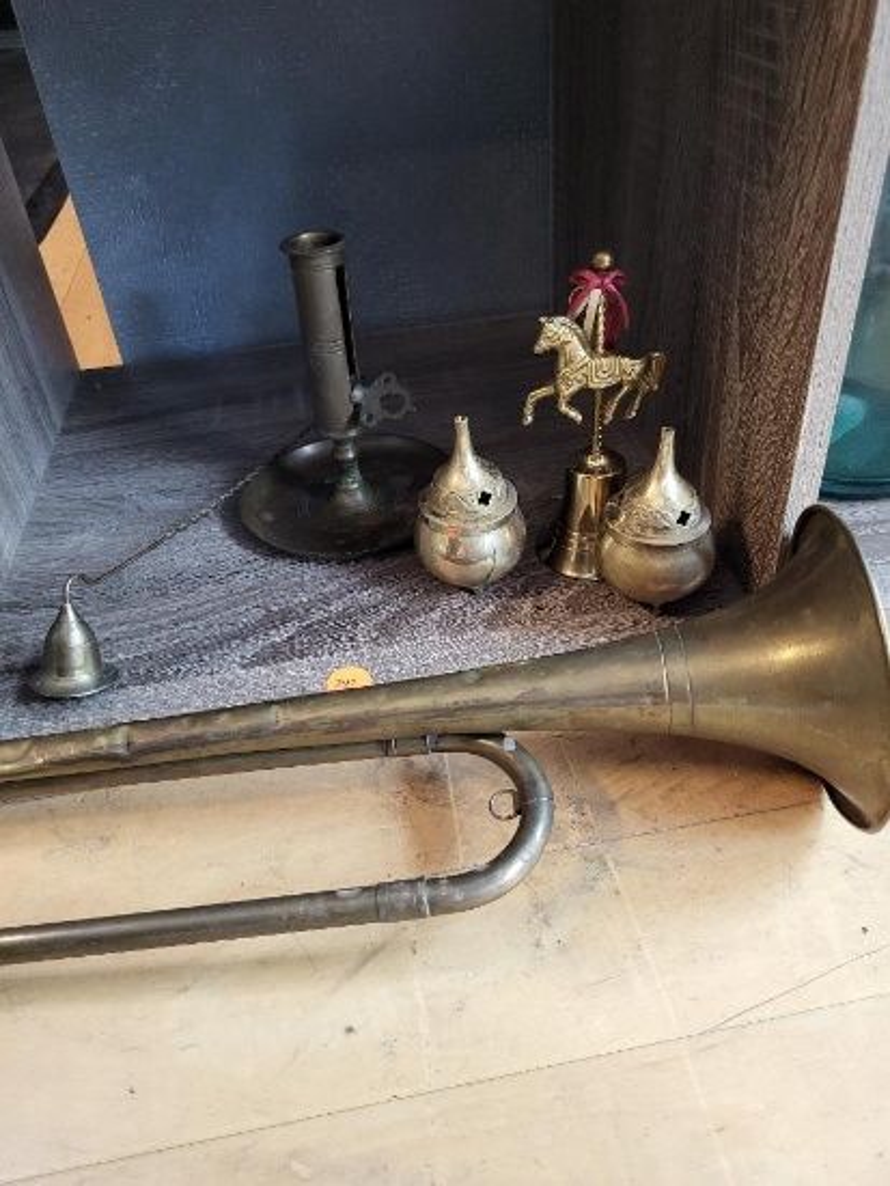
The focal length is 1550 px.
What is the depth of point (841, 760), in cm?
65.3
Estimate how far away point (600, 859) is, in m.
0.67
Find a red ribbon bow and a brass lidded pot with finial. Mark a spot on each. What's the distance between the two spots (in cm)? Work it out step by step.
Red ribbon bow: pixel (608, 290), depth ≈ 70.9 cm
Brass lidded pot with finial: pixel (656, 535), depth ≈ 71.2 cm
Gap across the image ≈ 11.4 cm
Depth gap = 71.2 - 70.9 = 0.3 cm
Straight-line distance = √(gap across the image² + depth gap²) = √(11.4² + 0.3²) = 11.4 cm
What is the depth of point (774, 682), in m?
0.66
